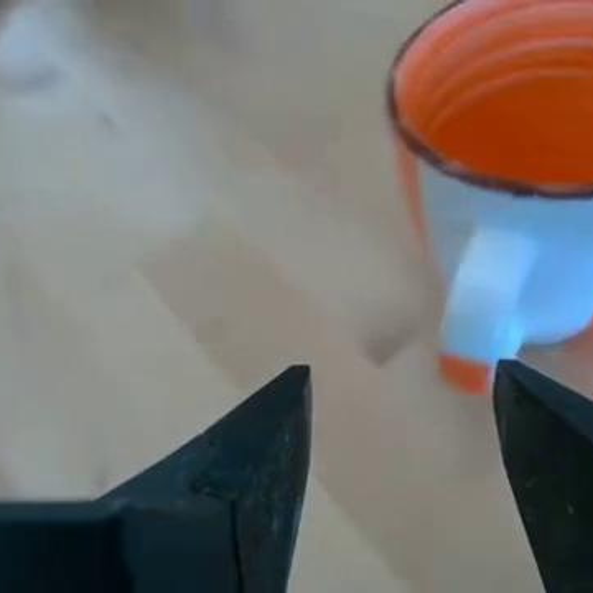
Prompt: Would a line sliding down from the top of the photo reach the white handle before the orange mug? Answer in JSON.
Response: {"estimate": "no"}

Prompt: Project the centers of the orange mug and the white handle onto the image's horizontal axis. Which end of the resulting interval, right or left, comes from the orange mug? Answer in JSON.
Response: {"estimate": "right"}

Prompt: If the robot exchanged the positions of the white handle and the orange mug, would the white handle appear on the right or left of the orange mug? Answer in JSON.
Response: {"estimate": "right"}

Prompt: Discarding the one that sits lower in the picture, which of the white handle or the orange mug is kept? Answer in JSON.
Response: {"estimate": "the orange mug"}

